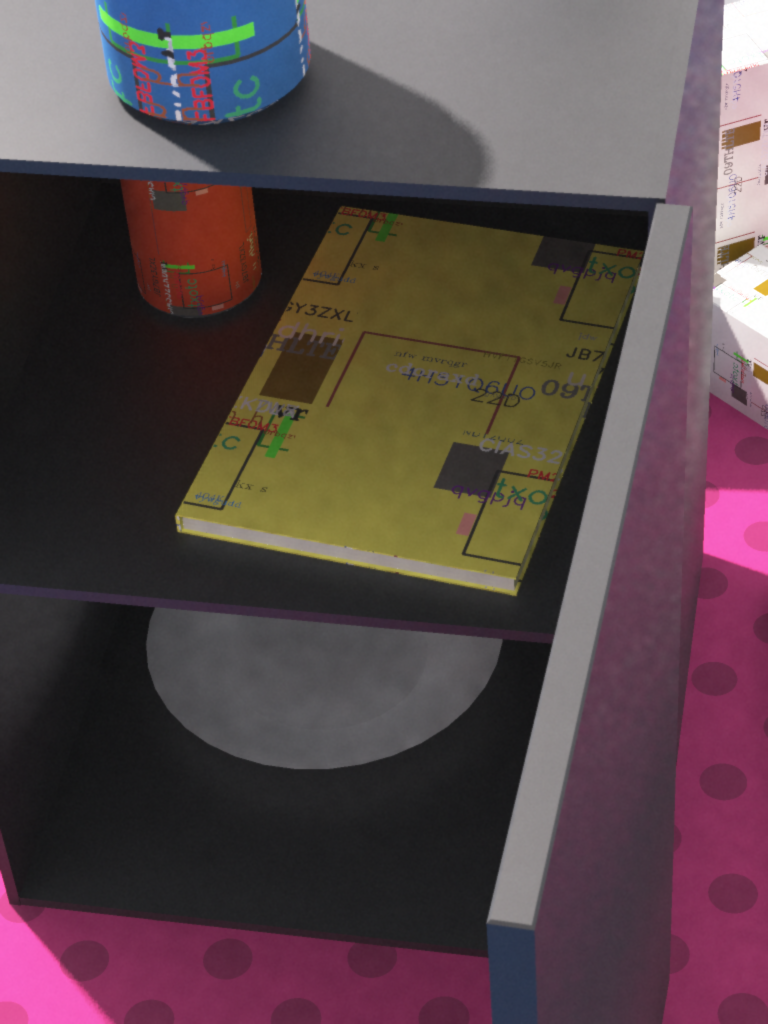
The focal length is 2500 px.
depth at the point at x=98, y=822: 1.40 m
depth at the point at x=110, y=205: 1.39 m
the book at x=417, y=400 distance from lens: 1.24 m
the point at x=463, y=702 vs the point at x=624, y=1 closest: The point at x=624, y=1
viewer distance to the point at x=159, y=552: 1.19 m
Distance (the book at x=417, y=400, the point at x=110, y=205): 0.25 m
